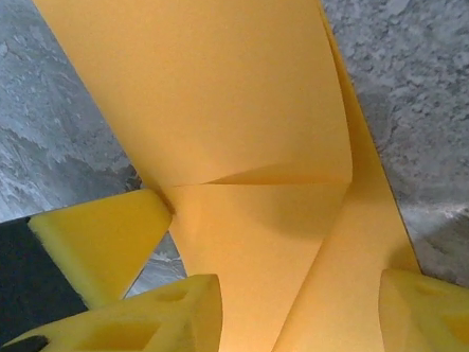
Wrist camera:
(1) what sideways move puts the gripper in line with the creased paper at (x=191, y=39) in m? Use a full sentence.
Solution: In the left-right direction, the creased paper at (x=191, y=39) is displaced from the claw by 0.027 m left.
(2) Please report the up or down distance, in the wrist camera image, between the gripper's pointing line and the creased paper at (x=191, y=39). Report lengths in m. Use a full sentence.
Solution: The up/down offset of the creased paper at (x=191, y=39) from the tool axis, in the gripper's own frame, is 0.050 m up.
(3) Depth reading at the creased paper at (x=191, y=39) in m? Use a full sentence.
Solution: From the viewpoint of this photo, the creased paper at (x=191, y=39) is 0.102 m away.
